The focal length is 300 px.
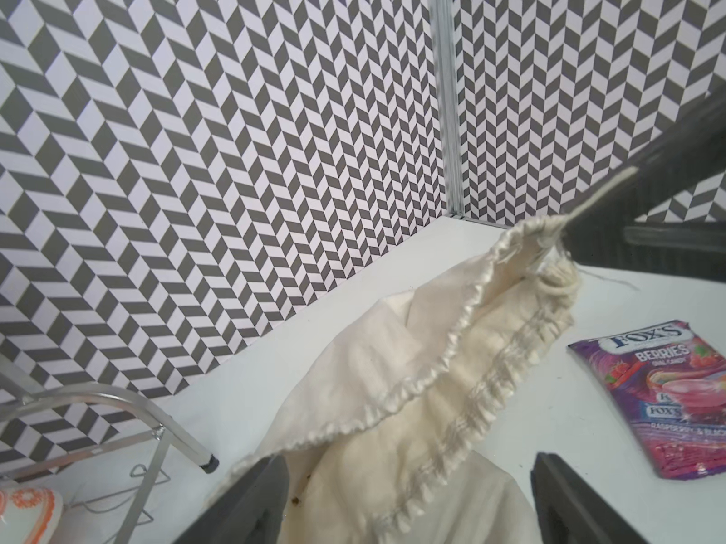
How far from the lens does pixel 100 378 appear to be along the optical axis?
1.487 feet

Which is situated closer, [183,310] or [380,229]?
[183,310]

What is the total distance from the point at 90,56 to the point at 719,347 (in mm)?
746

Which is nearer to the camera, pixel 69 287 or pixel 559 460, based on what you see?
pixel 559 460

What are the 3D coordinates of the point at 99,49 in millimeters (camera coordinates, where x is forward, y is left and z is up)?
(360, 283, 224)

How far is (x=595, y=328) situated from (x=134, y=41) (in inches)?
24.93

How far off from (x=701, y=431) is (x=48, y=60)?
0.702m

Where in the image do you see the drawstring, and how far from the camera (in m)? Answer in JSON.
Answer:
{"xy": [605, 188], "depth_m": 0.095}

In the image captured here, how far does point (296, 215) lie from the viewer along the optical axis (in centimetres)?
54.5

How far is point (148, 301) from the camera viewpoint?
45.8 cm

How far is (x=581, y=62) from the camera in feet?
1.604

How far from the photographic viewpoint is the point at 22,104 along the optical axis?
34.2 cm

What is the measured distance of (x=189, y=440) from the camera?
32.6 cm

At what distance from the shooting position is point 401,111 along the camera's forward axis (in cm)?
61.1

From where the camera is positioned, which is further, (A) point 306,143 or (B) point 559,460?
(A) point 306,143

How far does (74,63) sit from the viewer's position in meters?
0.354

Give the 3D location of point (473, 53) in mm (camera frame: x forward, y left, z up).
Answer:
(610, -222, 406)

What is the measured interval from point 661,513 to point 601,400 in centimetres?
9.6
